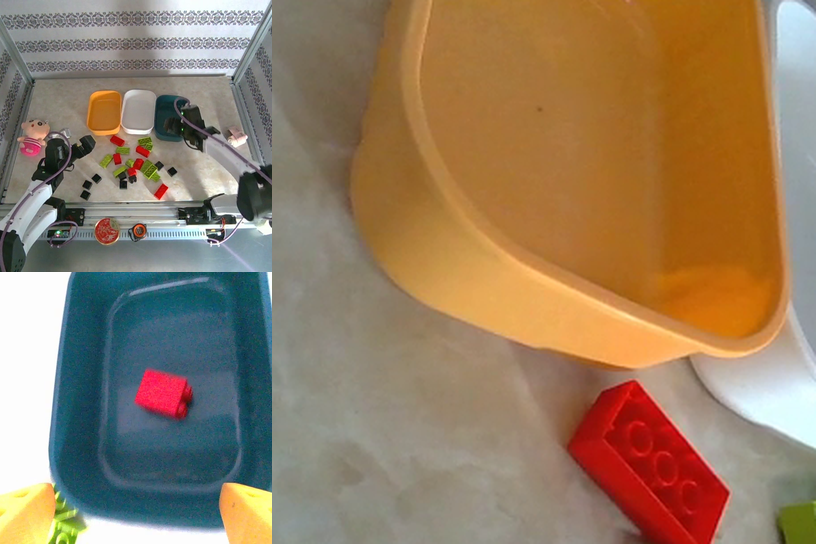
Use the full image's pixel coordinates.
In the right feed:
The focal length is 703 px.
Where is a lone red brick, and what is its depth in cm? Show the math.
Location: (649, 466)
Edges: (593, 406), (713, 536)
Size in the image = sqrt((713 - 593)**2 + (536 - 406)**2) = 177 px
Real size ~ 6.8 cm
Depth = focal length * real size / size in the image = 703 * 6.8 / 177 = 27.0 cm
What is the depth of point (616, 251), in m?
0.30
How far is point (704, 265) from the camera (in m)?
0.29
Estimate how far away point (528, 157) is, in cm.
28.9
